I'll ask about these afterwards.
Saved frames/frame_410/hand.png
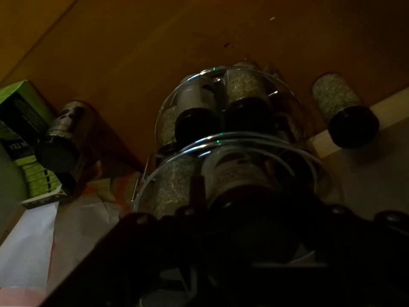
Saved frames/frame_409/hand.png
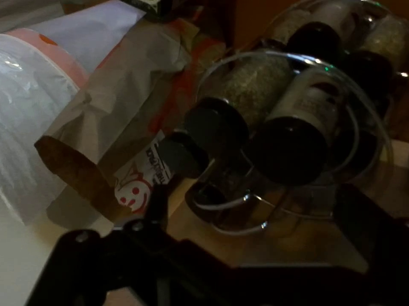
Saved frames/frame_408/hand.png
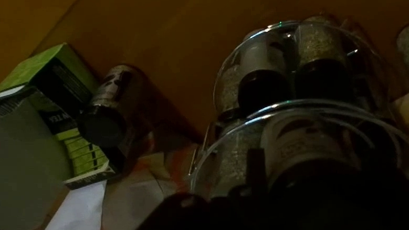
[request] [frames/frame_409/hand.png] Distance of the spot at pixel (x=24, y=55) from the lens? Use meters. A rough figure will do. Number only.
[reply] 0.37
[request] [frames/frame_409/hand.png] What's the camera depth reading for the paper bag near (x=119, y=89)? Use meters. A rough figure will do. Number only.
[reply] 0.31
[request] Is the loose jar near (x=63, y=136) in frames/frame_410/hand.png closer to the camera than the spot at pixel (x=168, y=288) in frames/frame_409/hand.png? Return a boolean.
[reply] false
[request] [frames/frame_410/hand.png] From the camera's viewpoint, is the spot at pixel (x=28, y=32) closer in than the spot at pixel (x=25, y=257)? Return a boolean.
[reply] true
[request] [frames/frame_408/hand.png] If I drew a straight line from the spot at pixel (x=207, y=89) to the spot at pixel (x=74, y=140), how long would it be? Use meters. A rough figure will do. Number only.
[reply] 0.16
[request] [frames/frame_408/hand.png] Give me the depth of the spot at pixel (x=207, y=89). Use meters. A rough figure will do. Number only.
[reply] 0.45
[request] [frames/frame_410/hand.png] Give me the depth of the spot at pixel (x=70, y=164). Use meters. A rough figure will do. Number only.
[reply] 0.34
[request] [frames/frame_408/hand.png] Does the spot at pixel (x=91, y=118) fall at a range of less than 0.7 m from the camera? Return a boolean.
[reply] true
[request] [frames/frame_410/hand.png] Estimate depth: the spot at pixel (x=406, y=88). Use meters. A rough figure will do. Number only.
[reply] 0.38
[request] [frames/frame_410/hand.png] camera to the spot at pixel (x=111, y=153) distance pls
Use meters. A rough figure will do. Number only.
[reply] 0.44
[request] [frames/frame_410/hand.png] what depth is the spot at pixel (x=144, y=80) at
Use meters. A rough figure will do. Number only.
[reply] 0.38
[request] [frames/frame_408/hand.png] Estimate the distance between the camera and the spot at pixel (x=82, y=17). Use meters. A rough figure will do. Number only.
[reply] 0.42
